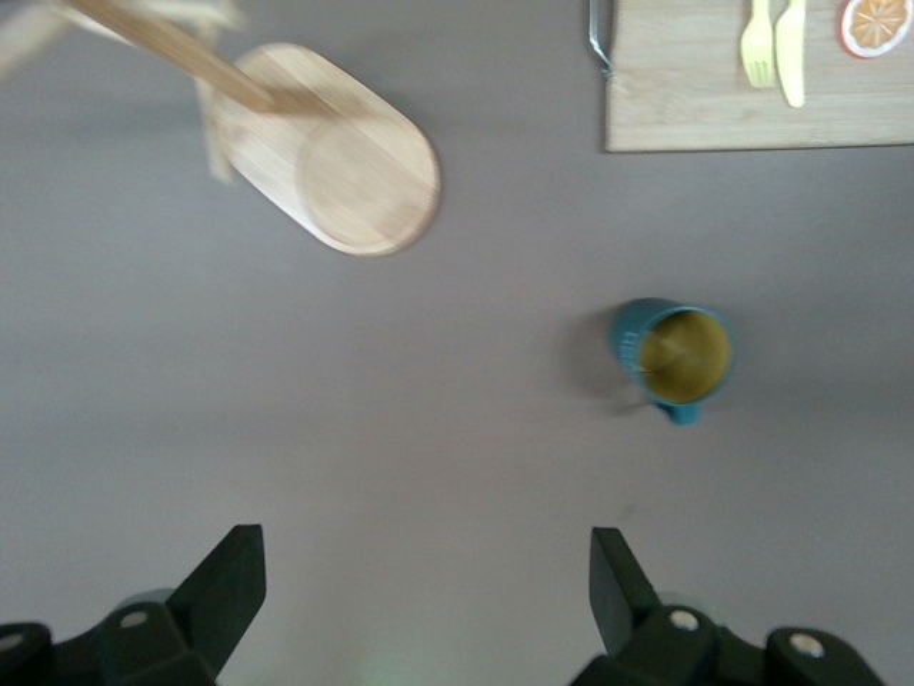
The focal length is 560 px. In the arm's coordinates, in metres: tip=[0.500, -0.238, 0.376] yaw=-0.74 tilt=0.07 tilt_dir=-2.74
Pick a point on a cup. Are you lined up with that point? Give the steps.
Cup: at (674, 346)
Going straight down, the gripper lands at: (462, 353)
Offset right in the picture ≈ 0.204 m
Offset up in the picture ≈ 0.006 m
Picture right, in the arm's axes = (cos(yaw), sin(yaw)) = (cos(-0.74), sin(-0.74)) = (0.738, -0.674)
Picture up, in the arm's axes = (-sin(yaw), cos(yaw)) = (0.674, 0.738)
Move = offset right × picture right + offset up × picture up = 0.204 × (0.738, -0.674) + 0.006 × (0.674, 0.738) = (0.155, -0.133) m
New position = tip + move = (0.500, -0.238) + (0.155, -0.133) = (0.655, -0.371) m
Distance to move = √(0.155² + (-0.133)²) = 0.204 m
Lined up (within 0.02 m)? 0.204 ≥ 0.02, so no
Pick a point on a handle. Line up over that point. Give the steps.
Handle: at (160, 36)
Going straight down, the gripper lands at: (462, 353)
Offset right in the picture ≈ -0.170 m
Offset up in the picture ≈ 0.225 m
Picture right, in the arm's axes = (cos(yaw), sin(yaw)) = (cos(-0.74), sin(-0.74)) = (0.738, -0.674)
Picture up, in the arm's axes = (-sin(yaw), cos(yaw)) = (0.674, 0.738)
Move = offset right × picture right + offset up × picture up = -0.170 × (0.738, -0.674) + 0.225 × (0.674, 0.738) = (0.026, 0.281) m
New position = tip + move = (0.500, -0.238) + (0.026, 0.281) = (0.526, 0.043) m
Distance to move = √(0.026² + 0.281²) = 0.282 m
Lined up already (within 0.02 m)? 0.282 ≥ 0.02, so no
